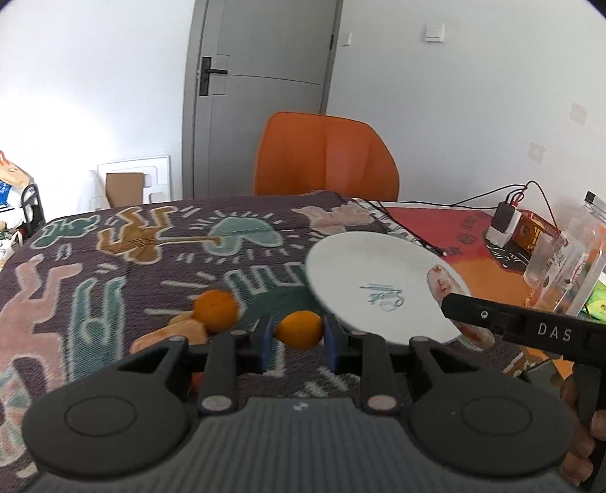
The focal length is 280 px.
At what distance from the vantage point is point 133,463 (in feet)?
0.115

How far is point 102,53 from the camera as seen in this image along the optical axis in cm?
94.7

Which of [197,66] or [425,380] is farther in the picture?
[197,66]

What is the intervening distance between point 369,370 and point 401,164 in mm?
1238

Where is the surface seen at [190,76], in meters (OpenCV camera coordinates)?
(-0.604, -0.977, 1.244)

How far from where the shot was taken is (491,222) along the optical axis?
1.853 ft

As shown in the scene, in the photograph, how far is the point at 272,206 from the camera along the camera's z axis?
1.656ft

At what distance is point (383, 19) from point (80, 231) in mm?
1529

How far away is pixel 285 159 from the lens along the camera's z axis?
744mm

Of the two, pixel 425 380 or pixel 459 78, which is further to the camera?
pixel 459 78

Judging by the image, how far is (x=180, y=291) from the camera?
291 millimetres

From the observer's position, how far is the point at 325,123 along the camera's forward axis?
81.7cm

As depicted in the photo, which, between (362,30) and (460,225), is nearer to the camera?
(460,225)

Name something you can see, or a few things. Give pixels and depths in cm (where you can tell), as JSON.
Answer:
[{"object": "grey door", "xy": [258, 95], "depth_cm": 146.2}, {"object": "charger block", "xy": [504, 224], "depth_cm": 54.0}, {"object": "clear plastic container", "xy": [568, 262]}, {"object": "orange chair", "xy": [326, 156], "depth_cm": 83.4}, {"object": "small orange fruit", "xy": [299, 328], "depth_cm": 13.3}]

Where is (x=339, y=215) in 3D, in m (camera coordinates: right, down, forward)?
(0.072, -0.070, 0.507)

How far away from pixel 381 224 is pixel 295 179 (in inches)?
14.51

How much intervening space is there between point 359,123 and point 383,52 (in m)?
0.645

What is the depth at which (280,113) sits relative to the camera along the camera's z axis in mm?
732
